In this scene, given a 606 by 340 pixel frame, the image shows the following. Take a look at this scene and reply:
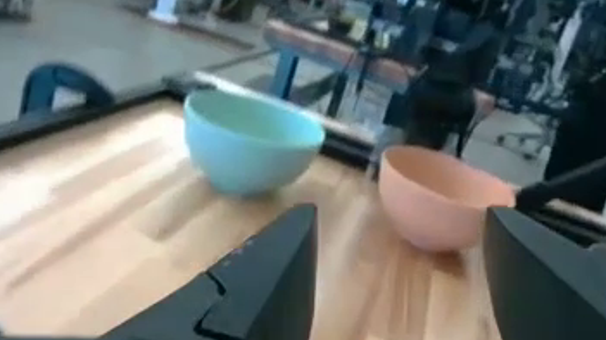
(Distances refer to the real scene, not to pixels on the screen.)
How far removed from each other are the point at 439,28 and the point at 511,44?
0.271 feet

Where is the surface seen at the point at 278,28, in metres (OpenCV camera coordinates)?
(-0.076, -0.468, 1.836)

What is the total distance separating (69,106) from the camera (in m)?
0.653

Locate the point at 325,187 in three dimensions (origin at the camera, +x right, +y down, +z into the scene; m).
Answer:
(0.029, 0.020, 0.677)

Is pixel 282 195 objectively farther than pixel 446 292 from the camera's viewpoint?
Yes

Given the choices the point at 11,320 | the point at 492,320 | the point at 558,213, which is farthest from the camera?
the point at 558,213

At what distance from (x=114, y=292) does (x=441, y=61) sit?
14.66 inches

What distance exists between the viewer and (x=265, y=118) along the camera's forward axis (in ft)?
2.145

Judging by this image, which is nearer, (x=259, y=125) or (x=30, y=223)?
(x=30, y=223)

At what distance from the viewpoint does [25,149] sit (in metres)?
0.563

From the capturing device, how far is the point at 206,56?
4712 mm

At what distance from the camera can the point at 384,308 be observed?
472 millimetres

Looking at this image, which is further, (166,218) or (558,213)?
(558,213)

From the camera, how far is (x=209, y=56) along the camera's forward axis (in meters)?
4.745

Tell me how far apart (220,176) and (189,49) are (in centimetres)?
446.6

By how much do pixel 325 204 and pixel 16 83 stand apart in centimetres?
294.3

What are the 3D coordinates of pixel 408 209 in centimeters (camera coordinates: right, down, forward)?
(10.7, 4.0, 56.0)

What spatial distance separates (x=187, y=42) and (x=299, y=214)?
16.829 feet

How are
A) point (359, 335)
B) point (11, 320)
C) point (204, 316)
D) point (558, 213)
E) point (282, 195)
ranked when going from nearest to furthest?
point (204, 316) → point (11, 320) → point (359, 335) → point (282, 195) → point (558, 213)

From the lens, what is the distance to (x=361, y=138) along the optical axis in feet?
2.760

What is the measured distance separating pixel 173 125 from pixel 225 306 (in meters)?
0.681

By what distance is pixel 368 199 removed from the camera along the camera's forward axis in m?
0.677

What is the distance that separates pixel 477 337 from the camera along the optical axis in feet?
1.525
